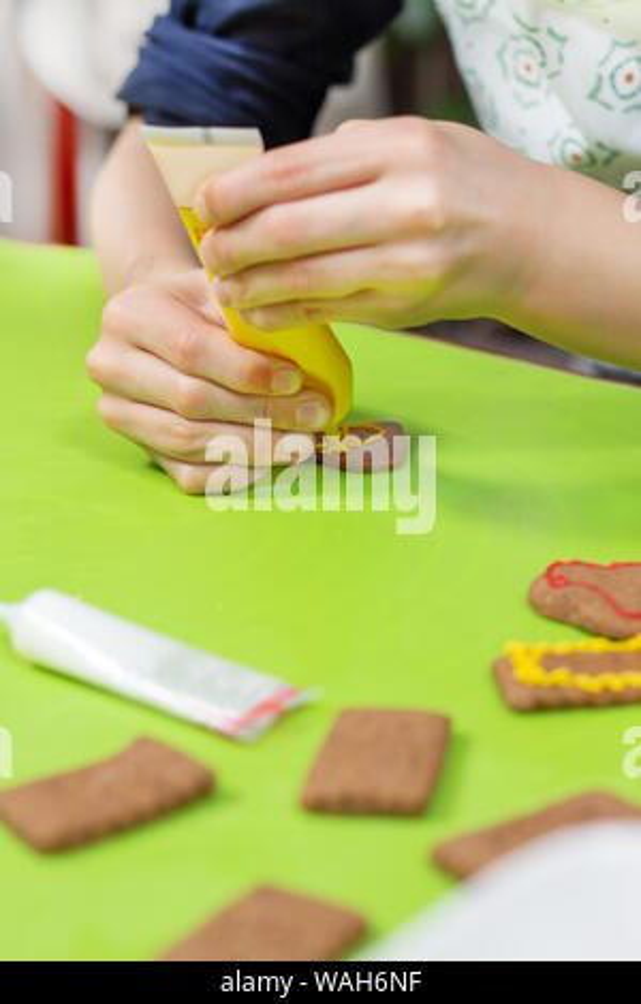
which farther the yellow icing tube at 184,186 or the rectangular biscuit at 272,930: yellow icing tube
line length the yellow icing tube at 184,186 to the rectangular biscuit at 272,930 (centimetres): 29
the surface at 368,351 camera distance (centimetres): 92
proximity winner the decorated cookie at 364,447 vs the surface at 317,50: decorated cookie at 364,447
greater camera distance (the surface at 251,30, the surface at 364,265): surface at 251,30
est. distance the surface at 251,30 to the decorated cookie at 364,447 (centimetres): 32
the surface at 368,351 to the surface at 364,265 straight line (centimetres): 25
